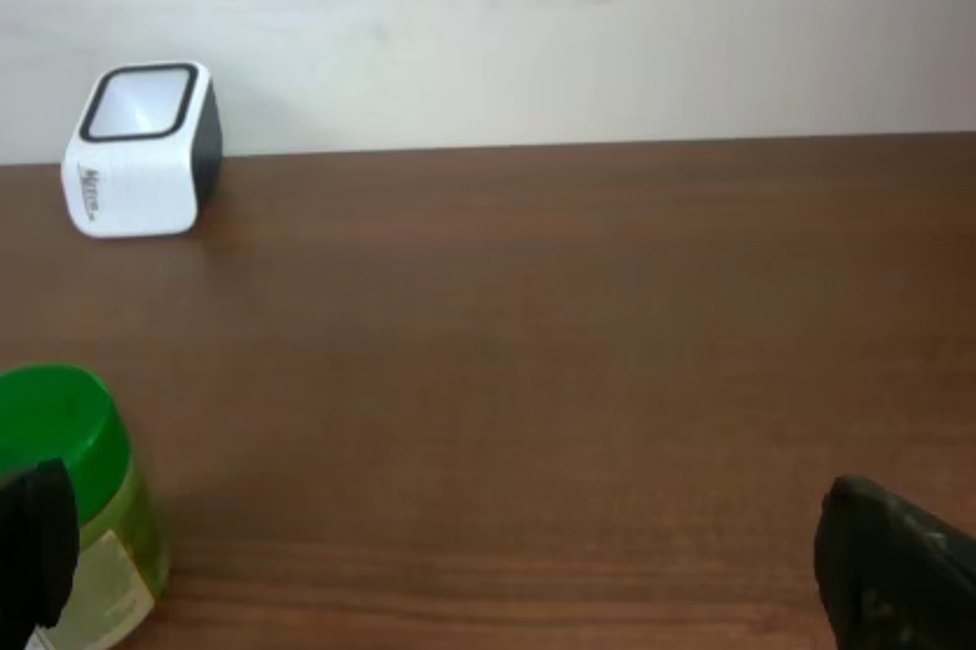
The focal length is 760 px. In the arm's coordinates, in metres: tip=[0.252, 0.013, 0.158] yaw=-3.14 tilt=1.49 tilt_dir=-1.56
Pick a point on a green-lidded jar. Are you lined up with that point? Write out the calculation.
Green-lidded jar: at (38, 415)
Going straight down, the gripper lands: below the image
Error right in the image ~ -0.135 m
Error up in the image ~ 0.118 m
Image right, in the arm's axes = (cos(yaw), sin(yaw)) = (cos(-3.14), sin(-3.14)) = (-1.000, -0.002)
Image up, in the arm's axes = (-sin(yaw), cos(yaw)) = (0.002, -1.000)
Move = error right * image right + error up * image up = -0.135 * (-1.000, -0.002) + 0.118 * (0.002, -1.000) = (0.135, -0.118) m
New position = tip + move = (0.252, 0.013) + (0.135, -0.118) = (0.387, -0.105) m
Distance to move = sqrt(0.135**2 + (-0.118)**2) = 0.179 m
Lined up (within 0.02 m)? 0.179 >= 0.02, so no
